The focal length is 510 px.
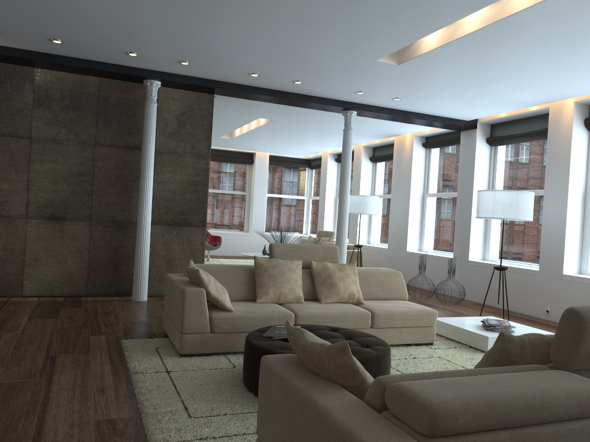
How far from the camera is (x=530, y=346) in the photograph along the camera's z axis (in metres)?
2.11

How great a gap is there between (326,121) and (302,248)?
178 inches

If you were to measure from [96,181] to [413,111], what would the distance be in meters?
4.81

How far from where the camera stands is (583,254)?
699 cm

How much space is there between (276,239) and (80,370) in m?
11.3

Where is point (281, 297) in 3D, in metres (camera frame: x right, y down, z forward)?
(-0.13, 0.73, 4.89)

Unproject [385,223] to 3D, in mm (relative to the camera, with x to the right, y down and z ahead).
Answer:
(2064, 46, 11623)

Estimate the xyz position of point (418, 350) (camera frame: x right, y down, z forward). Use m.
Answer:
(1.18, 1.24, 4.89)

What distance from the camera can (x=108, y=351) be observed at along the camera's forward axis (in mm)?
4286

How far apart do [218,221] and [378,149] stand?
17.1 ft

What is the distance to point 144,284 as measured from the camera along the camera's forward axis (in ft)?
22.0

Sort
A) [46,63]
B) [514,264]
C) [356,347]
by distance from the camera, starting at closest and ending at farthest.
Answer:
[356,347] → [46,63] → [514,264]

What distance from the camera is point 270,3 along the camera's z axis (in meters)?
4.26

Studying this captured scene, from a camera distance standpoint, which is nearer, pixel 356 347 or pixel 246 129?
pixel 356 347

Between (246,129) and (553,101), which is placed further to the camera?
(246,129)

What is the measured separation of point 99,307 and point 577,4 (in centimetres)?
572

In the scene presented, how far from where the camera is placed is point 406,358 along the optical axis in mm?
4588

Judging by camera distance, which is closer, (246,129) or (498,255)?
(498,255)

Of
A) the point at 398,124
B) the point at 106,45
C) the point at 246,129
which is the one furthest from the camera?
the point at 246,129

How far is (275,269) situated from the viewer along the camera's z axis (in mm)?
4974

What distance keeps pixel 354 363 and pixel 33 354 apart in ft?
10.6

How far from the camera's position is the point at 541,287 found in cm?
721

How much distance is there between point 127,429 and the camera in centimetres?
282
